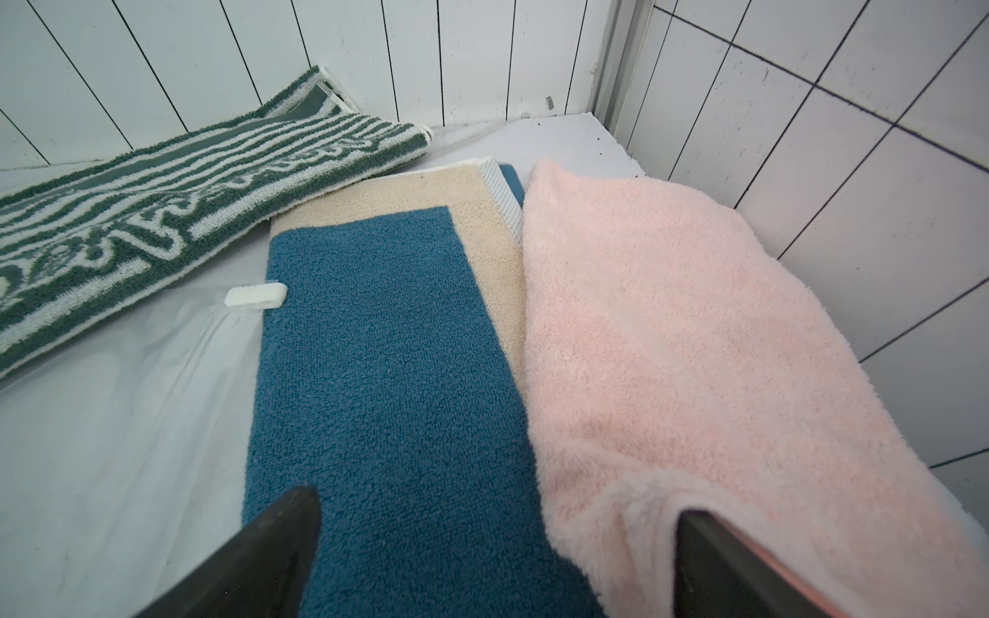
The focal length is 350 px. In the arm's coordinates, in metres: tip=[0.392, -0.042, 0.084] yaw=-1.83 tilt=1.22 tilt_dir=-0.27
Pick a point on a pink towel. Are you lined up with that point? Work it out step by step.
Pink towel: at (644, 376)
Going straight down, the gripper lands at: (481, 551)
Gap right in the image ≈ 0.074 m
Gap up in the image ≈ 0.060 m
Image right, in the arm's axes = (cos(yaw), sin(yaw)) = (cos(-1.83), sin(-1.83)) = (-0.256, -0.967)
Image up, in the arm's axes = (-sin(yaw), cos(yaw)) = (0.967, -0.256)
Move = gap right · image right + gap up · image up = 0.074 · (-0.256, -0.967) + 0.060 · (0.967, -0.256) = (0.039, -0.087) m
Goal = tip + move = (0.392, -0.042) + (0.039, -0.087) = (0.431, -0.129) m
Length of the move = √(0.039² + (-0.087)²) = 0.095 m
Lined up (within 0.02 m)? 0.095 ≥ 0.02, so no
